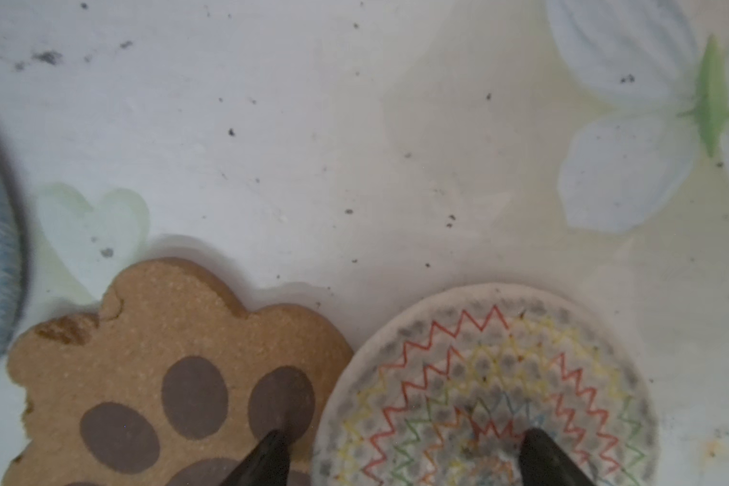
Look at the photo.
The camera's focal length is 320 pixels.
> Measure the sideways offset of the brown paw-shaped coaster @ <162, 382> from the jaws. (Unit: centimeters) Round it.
7 centimeters to the left
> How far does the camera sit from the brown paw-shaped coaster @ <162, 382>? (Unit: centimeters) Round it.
10 centimeters
